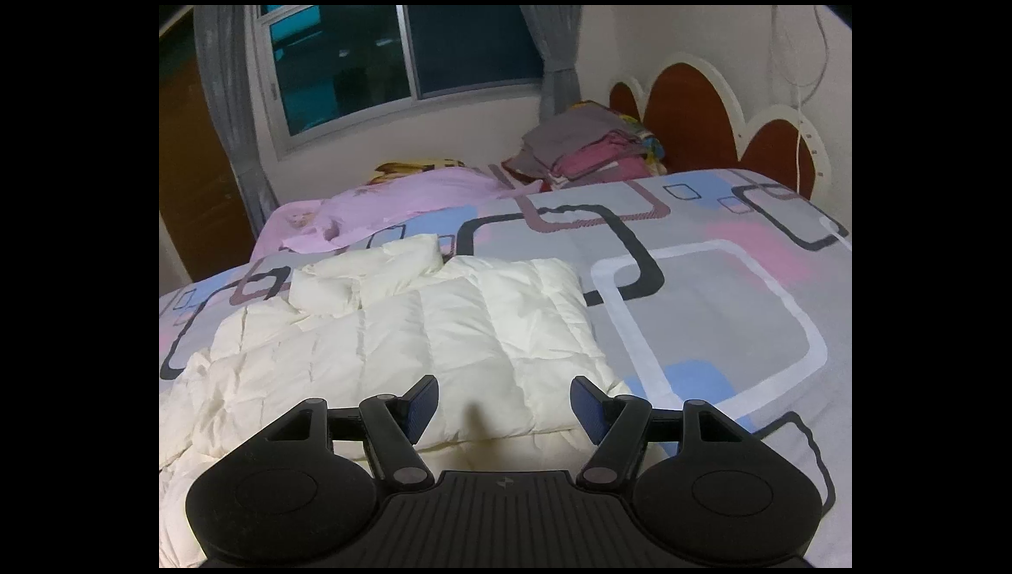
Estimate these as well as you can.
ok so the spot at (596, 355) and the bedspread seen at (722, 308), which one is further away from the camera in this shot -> That's the bedspread seen at (722, 308).
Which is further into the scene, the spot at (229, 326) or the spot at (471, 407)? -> Looks like the spot at (229, 326).
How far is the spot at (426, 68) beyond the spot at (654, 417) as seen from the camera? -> Approximately 1.314 m.
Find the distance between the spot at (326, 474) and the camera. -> Close to 0.052 m.
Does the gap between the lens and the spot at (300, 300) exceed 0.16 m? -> Yes.
